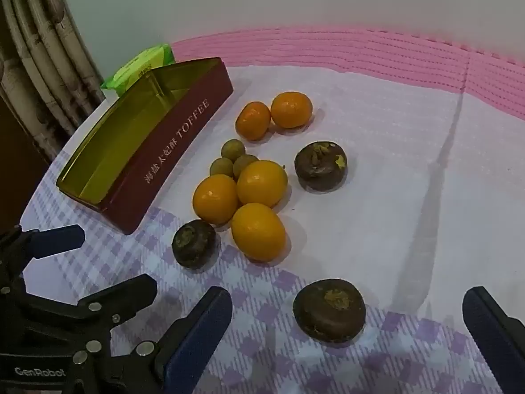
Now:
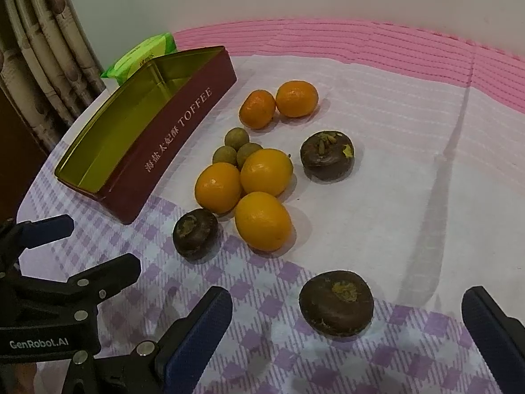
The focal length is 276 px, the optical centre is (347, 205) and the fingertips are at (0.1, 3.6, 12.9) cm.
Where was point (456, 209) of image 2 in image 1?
[449, 216]
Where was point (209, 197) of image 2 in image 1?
[207, 208]
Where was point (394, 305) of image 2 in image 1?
[386, 312]
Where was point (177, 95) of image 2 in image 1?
[176, 106]
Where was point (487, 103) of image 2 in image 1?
[481, 109]
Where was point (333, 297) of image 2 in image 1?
[326, 305]
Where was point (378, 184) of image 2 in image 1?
[371, 192]
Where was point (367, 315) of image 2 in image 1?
[360, 322]
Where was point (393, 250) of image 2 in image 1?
[386, 257]
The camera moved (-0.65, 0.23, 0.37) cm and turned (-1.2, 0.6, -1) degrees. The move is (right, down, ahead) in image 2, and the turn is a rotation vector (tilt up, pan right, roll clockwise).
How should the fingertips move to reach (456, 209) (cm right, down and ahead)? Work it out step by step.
Match in image 1: (449, 216)
Lens distortion: too large to triangulate
Depth by eye ~ 18.6 cm
Right of the camera ~ 7.8 cm
Down from the camera ~ 0.3 cm
Offset = (right, down, depth) - fingertips = (7.8, 0.3, 18.6) - (0.1, 3.6, 12.9) = (7.7, -3.3, 5.7) cm
Would closing now pinch that exact spot? no
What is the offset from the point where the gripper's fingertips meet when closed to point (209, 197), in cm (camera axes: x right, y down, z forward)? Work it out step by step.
Match in image 1: (207, 208)
Lens distortion: too large to triangulate
Depth by eye ~ 17.5 cm
Right of the camera ~ -9.6 cm
Down from the camera ~ -0.6 cm
Offset = (right, down, depth) - fingertips = (-9.6, -0.6, 17.5) - (0.1, 3.6, 12.9) = (-9.7, -4.2, 4.6) cm
Would closing now pinch that exact spot? no
